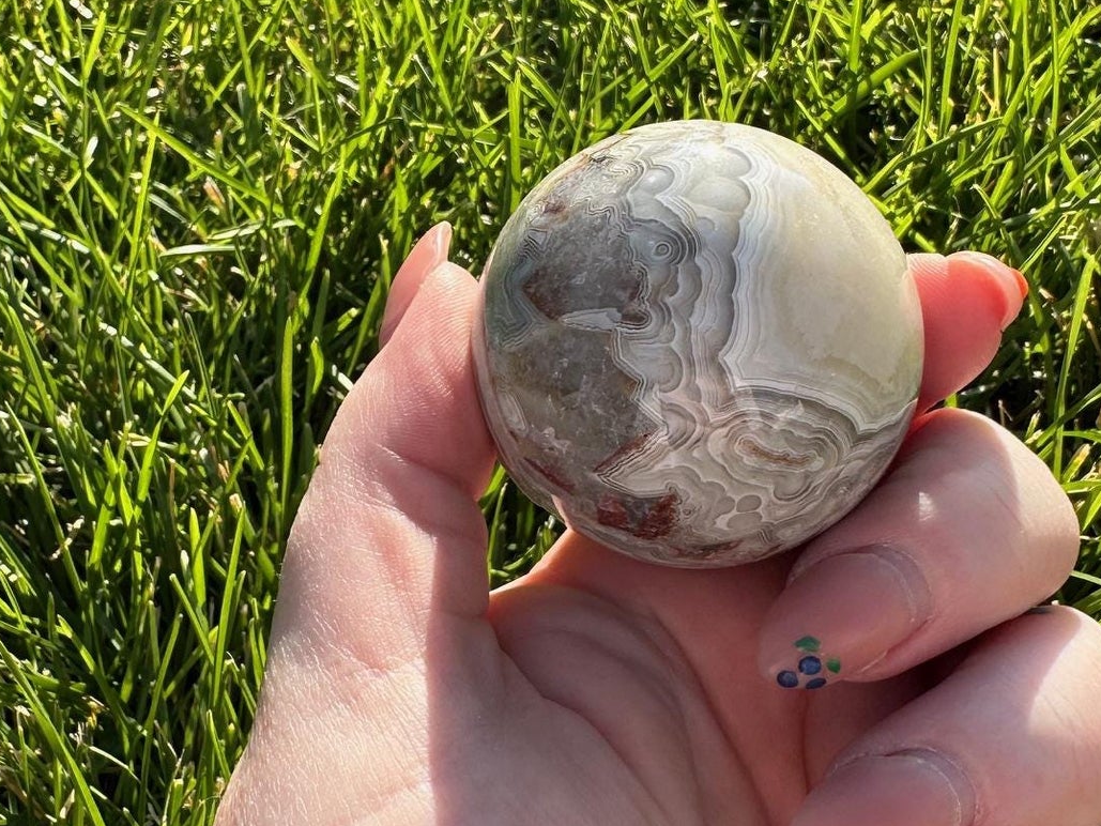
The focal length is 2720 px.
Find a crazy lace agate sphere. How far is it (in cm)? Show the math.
Location: (698, 342)
Endpoints: (483, 276), (912, 413)
Span in the image = √((912 - 483)² + (413 - 276)²) = 450 px
Actual span ≈ 5.0 cm
Distance from the camera = focal length · actual span / span in the image = 2720 · 5.0 / 450 = 30.2 cm
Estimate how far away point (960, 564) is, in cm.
31.6
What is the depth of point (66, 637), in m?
0.35
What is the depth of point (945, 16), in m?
0.42
